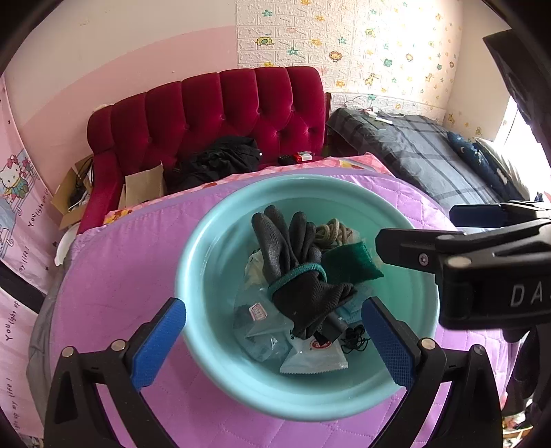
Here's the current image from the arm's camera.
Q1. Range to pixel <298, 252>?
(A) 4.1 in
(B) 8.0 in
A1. B

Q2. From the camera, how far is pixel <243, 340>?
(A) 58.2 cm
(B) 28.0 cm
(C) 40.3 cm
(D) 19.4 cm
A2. D

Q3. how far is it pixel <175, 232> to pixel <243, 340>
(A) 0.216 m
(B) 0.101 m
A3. A

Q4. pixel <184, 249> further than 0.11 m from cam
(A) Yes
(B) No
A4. A

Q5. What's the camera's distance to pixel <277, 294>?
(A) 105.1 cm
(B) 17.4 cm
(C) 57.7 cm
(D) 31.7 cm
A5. B

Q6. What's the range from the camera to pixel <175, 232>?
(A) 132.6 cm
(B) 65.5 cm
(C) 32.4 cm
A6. C

